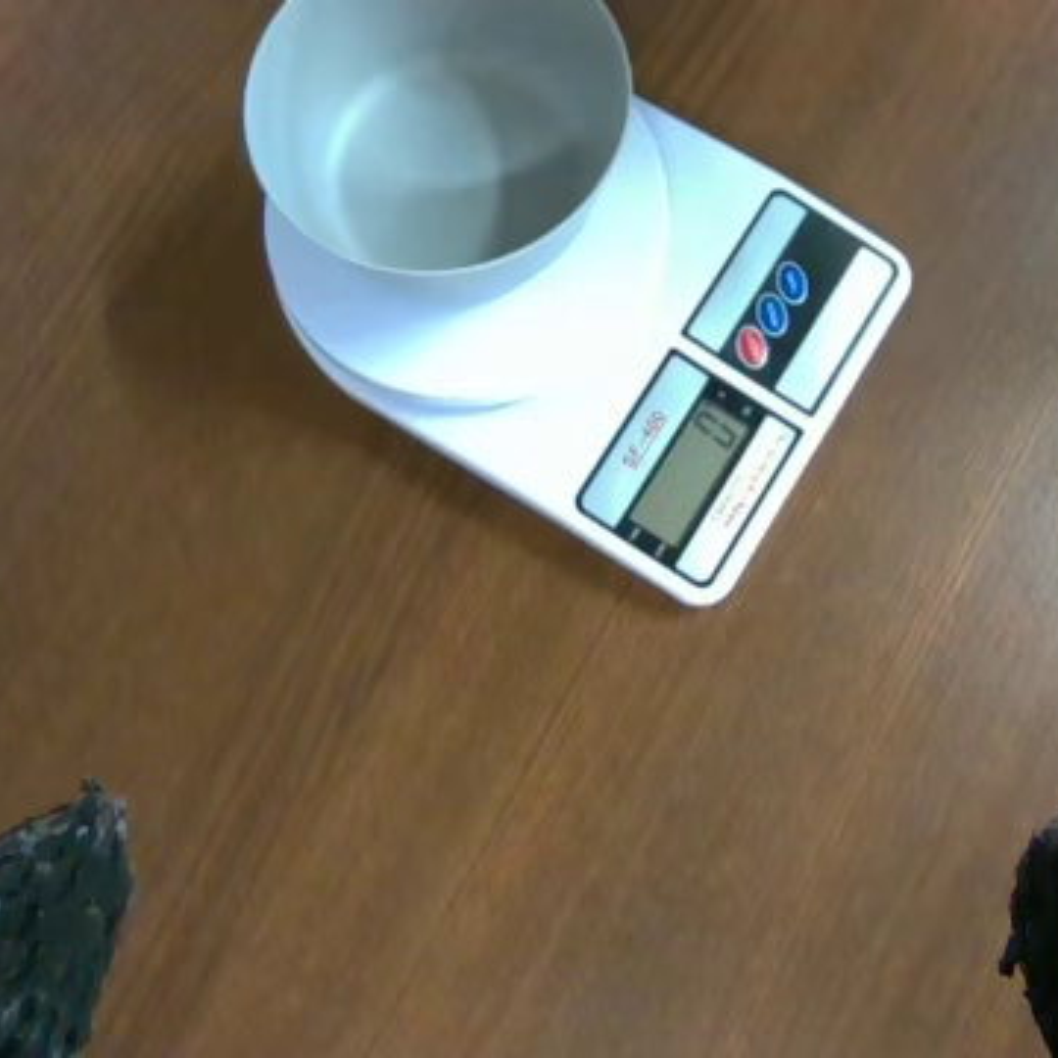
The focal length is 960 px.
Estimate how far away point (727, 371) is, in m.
0.342
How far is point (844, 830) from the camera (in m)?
0.329
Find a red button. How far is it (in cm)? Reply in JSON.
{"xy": [750, 342], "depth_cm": 34.4}
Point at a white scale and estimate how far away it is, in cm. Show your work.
Pixel: (633, 392)
Edge pixels: (462, 462), (672, 115)
Size in pixels = sqrt((672 - 462)^2 + (462 - 115)^2) = 406 px
Physical size ≈ 15.3 cm
Distance = focal length * physical size / size in pixels = 960 * 15.3 / 406 = 36.2 cm
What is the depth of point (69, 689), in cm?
34.8
